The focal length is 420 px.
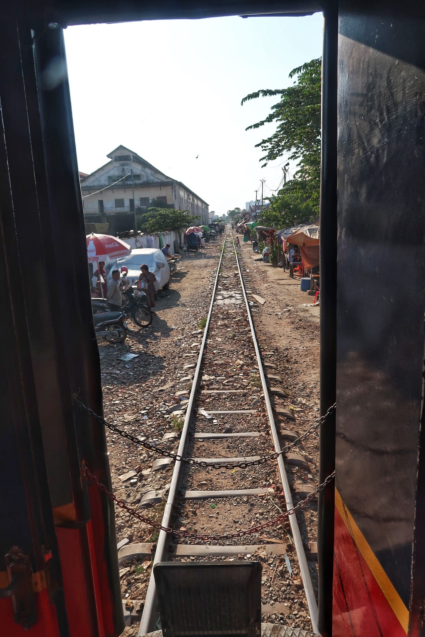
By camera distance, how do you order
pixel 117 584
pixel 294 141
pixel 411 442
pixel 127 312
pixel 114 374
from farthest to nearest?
pixel 294 141 > pixel 127 312 > pixel 114 374 > pixel 117 584 > pixel 411 442

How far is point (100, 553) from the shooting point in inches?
94.3

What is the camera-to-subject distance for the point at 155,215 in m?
36.9

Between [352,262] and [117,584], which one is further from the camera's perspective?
[117,584]

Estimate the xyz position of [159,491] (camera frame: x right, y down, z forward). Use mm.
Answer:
(-557, 1832, 4438)

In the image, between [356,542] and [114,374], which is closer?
[356,542]

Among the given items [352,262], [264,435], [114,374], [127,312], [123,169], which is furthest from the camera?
[123,169]

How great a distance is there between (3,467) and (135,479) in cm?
355

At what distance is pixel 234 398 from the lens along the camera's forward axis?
264 inches

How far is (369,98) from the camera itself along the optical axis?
1329mm

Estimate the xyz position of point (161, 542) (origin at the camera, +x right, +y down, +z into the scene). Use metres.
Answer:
(-0.44, 1.91, 3.57)

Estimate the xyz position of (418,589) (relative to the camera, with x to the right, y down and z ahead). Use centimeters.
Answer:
(54, 71, 109)

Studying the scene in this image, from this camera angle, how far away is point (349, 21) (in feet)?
4.85

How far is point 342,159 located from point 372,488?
3.91 ft

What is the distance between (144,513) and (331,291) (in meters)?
3.15

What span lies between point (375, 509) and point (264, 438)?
4.08 meters

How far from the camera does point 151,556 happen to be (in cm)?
359

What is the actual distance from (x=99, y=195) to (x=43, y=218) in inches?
1911

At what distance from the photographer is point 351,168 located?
1.50 m

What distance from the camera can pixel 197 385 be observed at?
23.7ft

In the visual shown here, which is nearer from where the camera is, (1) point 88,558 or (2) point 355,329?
(2) point 355,329

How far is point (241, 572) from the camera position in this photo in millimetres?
2246

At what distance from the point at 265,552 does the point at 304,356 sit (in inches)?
223
